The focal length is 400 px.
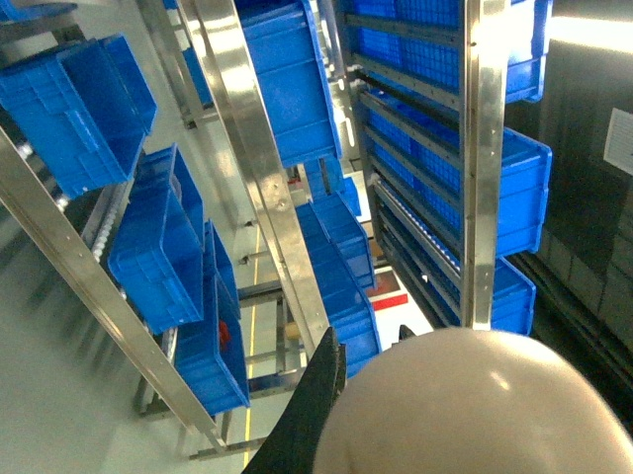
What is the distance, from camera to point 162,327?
124.2cm

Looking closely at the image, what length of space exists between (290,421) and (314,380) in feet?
0.036

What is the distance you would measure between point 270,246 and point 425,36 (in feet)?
2.877

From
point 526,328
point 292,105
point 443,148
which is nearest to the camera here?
point 292,105

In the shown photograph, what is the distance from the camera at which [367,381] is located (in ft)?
0.256

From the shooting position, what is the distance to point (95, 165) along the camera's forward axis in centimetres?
106.0

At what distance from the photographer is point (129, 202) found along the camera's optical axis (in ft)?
4.132

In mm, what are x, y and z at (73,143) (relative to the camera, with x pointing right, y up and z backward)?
(-659, 262, -1023)

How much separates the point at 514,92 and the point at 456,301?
2.676ft

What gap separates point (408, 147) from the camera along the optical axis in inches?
64.82

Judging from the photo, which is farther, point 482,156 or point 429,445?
point 482,156

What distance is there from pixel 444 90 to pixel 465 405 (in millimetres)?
1263

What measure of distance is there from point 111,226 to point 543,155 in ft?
4.111

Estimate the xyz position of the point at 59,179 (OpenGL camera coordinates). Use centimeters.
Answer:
(-70.8, 17.3, -104.3)

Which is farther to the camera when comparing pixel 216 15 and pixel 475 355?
pixel 216 15

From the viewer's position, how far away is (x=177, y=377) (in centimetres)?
127.5

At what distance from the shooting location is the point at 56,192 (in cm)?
108.1

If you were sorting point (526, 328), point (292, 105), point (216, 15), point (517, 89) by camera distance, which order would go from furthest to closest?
point (526, 328), point (517, 89), point (292, 105), point (216, 15)

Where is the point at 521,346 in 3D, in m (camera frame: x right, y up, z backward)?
(0.036, -0.019, -0.073)

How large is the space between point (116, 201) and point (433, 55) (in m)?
1.132

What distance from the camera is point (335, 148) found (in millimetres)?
986

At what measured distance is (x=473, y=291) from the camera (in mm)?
1201

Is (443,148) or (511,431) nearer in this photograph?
(511,431)
